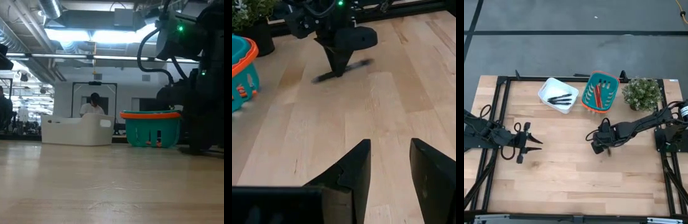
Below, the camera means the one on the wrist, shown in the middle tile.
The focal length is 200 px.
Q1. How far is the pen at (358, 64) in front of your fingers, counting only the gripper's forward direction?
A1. 35.8 centimeters

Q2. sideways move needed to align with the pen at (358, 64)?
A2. left by 4.1 centimeters

